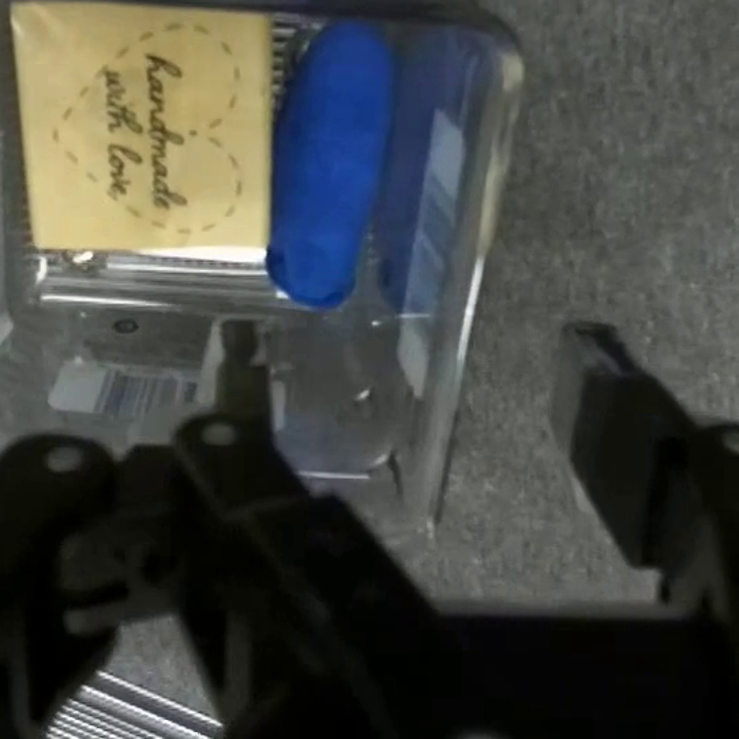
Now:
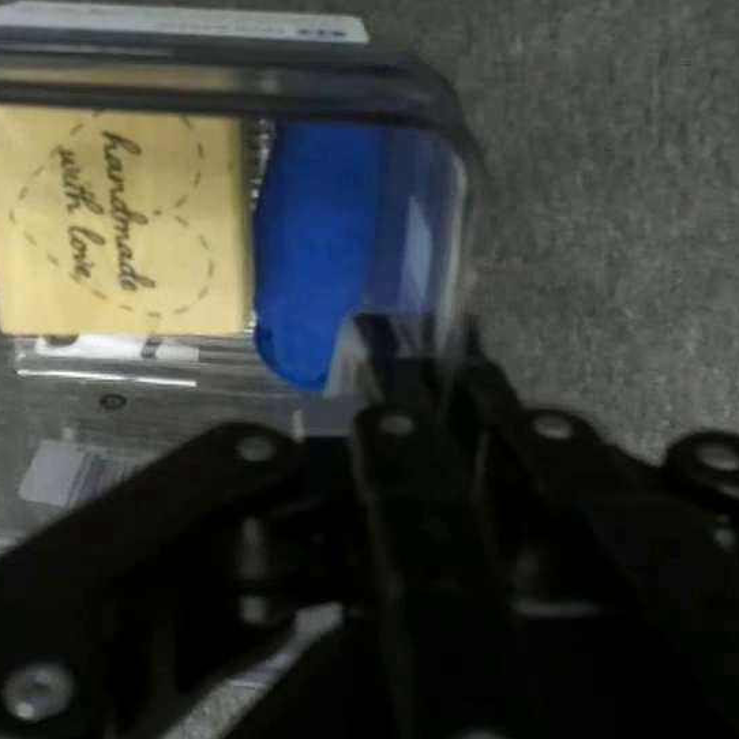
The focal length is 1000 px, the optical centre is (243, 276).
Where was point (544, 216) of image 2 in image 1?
[523, 144]
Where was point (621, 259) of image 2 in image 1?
[597, 182]
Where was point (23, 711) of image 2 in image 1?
on the gripper
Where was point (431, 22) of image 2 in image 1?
out of view
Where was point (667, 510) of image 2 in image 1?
on the gripper
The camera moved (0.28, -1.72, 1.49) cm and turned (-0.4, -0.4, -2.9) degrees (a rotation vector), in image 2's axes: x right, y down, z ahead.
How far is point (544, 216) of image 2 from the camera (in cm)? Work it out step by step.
Same point in image 1: (523, 144)
Lens distortion: small
Corrected for the turn = (523, 144) rotated by (0.4, 0.4, 2.9) degrees = (537, 151)
Shift in y = 151 - 216 = -65 px
Pixels from centre = 151 - 276 = -125 px
Depth = (focal length * move down - pixels from centre * move ahead) / shift = (1000 * (-1.72) - (-125) * 1.49) / (-65) = (-1720 - (-186.25)) / (-65) = -1533.75 / (-65) = 23.6 cm
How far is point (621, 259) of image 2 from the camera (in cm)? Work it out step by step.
Same point in image 1: (597, 182)
Lens distortion: small
Corrected for the turn = (597, 182) rotated by (0.4, 0.4, 2.9) degrees = (610, 193)
Shift in y = 193 - 259 = -66 px
Pixels from centre = 193 - 276 = -83 px
Depth = (focal length * move down - pixels from centre * move ahead) / shift = (1000 * (-1.72) - (-83) * 1.49) / (-66) = (-1720 - (-123.67)) / (-66) = -1596.33 / (-66) = 24.2 cm
